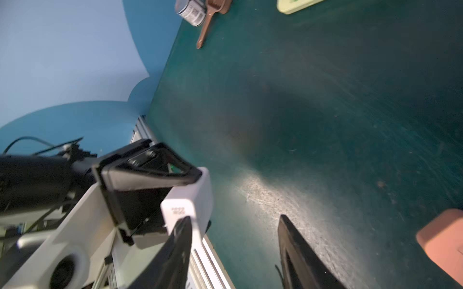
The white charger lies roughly 50 millimeters from the fingertips.
